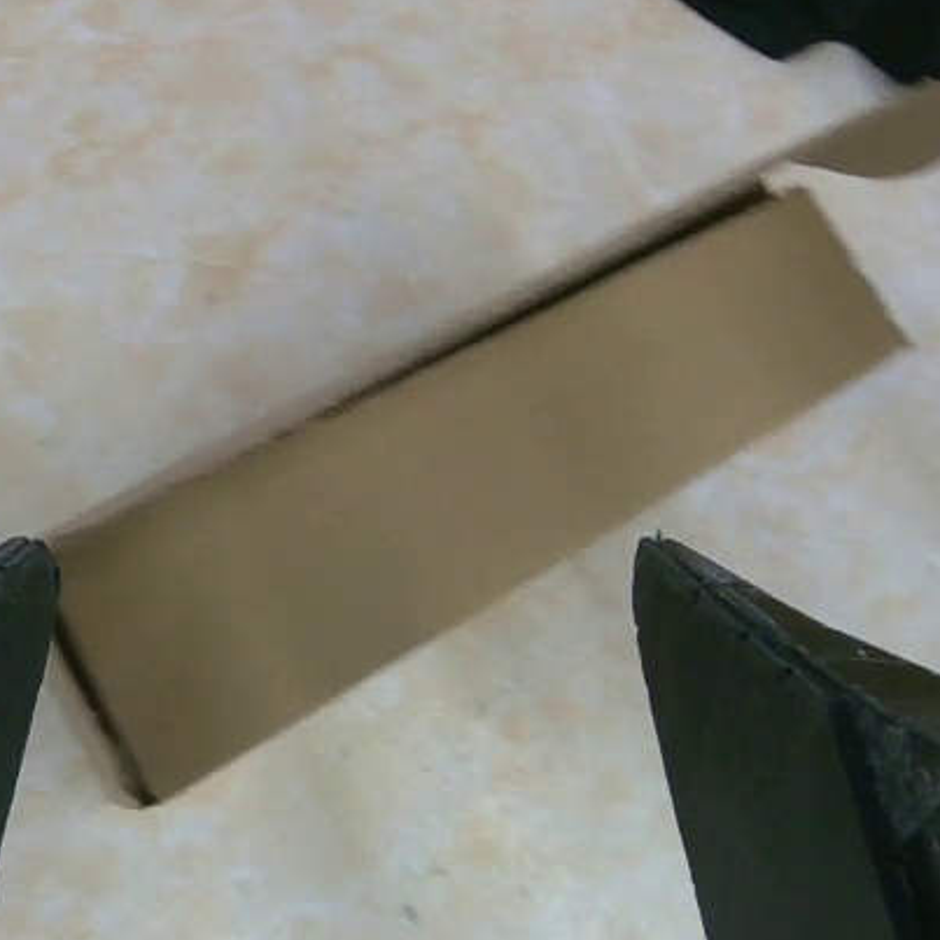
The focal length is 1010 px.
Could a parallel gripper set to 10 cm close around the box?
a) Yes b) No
a
